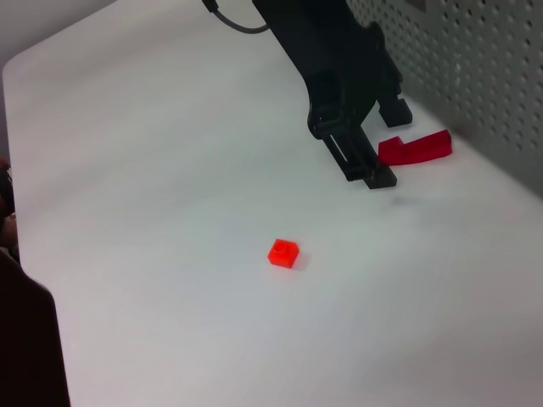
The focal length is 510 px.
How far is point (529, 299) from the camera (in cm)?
28.5
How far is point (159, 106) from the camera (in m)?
0.515
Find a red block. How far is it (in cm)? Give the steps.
Location: (283, 253)
Edges: (269, 250), (297, 256)
Size in the image = √((297 - 269)² + (256 - 250)²) = 29 px
Actual size ≈ 1.9 cm
Distance = focal length × actual size / size in the image = 510 × 1.9 / 29 = 33.4 cm
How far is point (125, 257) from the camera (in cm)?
40.3
